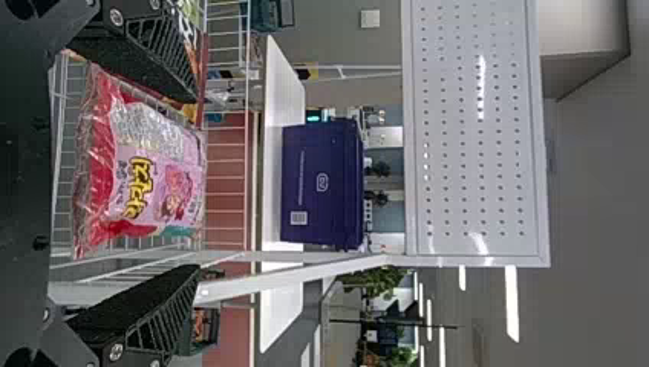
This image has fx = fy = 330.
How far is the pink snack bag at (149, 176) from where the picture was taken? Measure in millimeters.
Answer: 348
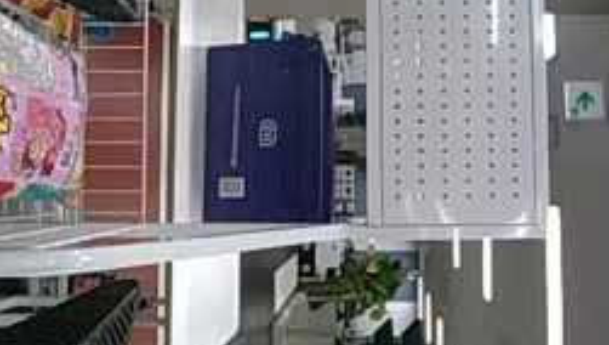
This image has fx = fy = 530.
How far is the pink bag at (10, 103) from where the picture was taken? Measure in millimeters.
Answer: 424
